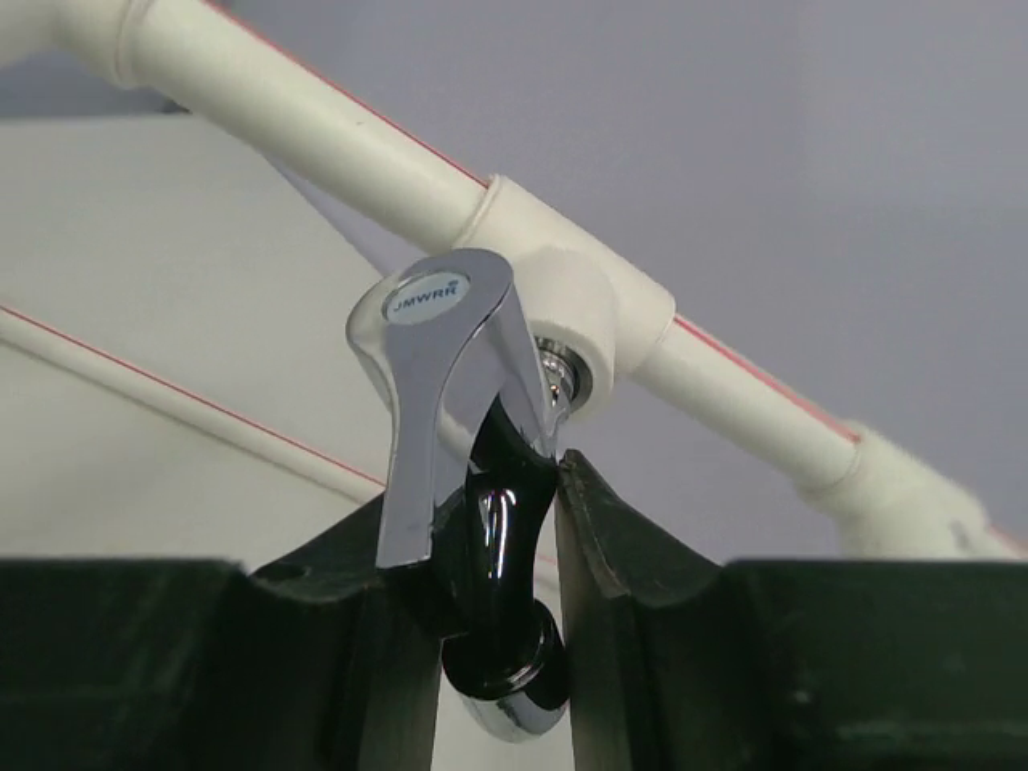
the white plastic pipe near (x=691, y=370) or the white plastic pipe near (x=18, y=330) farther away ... The white plastic pipe near (x=18, y=330)
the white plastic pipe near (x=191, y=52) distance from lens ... 142 millimetres
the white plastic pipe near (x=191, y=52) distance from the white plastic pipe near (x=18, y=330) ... 421 millimetres
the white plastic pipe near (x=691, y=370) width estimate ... 23 millimetres
